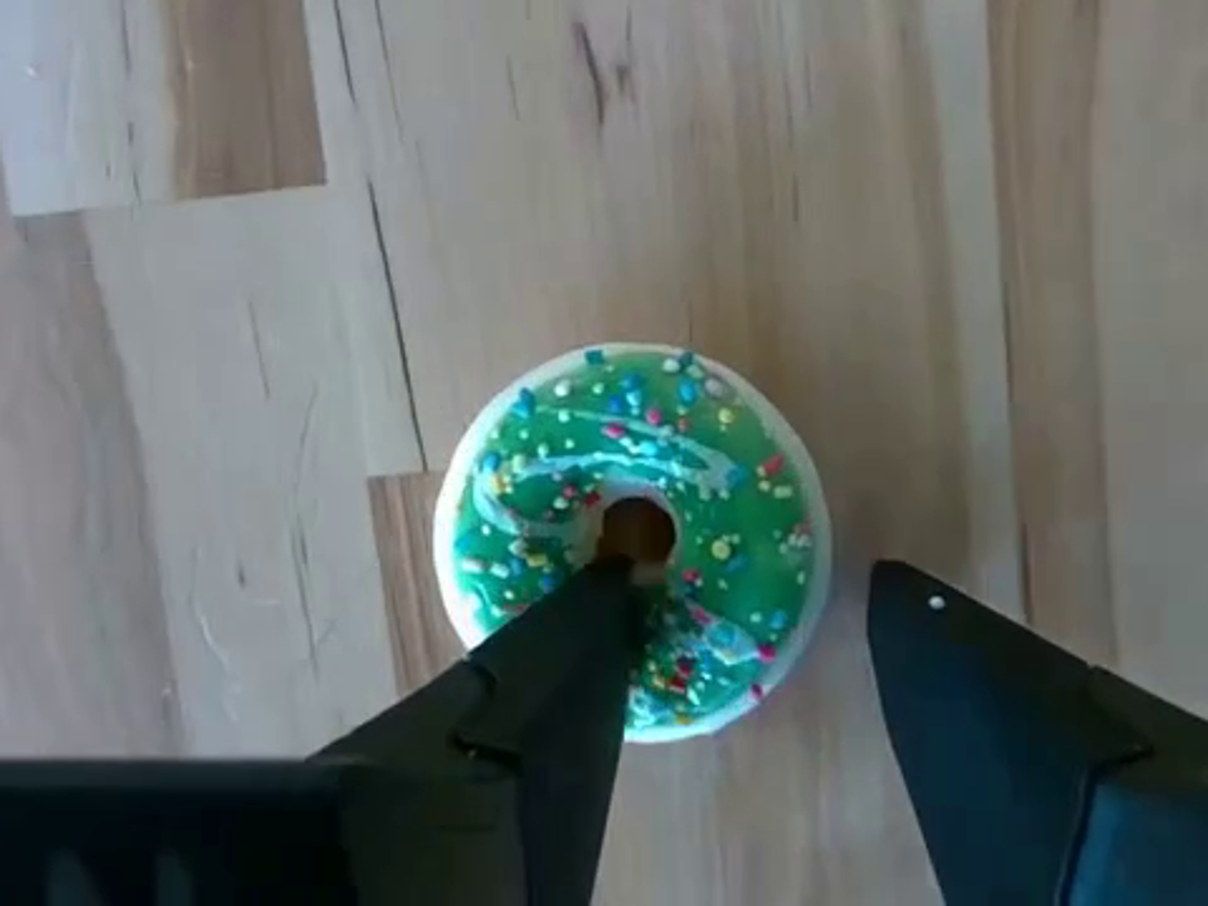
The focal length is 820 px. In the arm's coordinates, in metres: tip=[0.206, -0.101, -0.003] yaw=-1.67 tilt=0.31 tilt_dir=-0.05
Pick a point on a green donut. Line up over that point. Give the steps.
Green donut: pixel (630, 539)
Where the gripper would land: (765, 603)
Error right in the image ~ -0.016 m
Error up in the image ~ 0.010 m
Image right, in the arm's axes = (cos(yaw), sin(yaw)) = (cos(-1.67), sin(-1.67)) = (-0.099, -0.995)
Image up, in the arm's axes = (-sin(yaw), cos(yaw)) = (0.995, -0.099)
Move = error right * image right + error up * image up = -0.016 * (-0.099, -0.995) + 0.010 * (0.995, -0.099) = (0.012, 0.015) m
New position = tip + move = (0.206, -0.101) + (0.012, 0.015) = (0.218, -0.086) m
Distance to move = sqrt(0.012**2 + 0.015**2) = 0.019 m
Lined up before the move (within 0.02 m)? 0.019 < 0.02, so yes
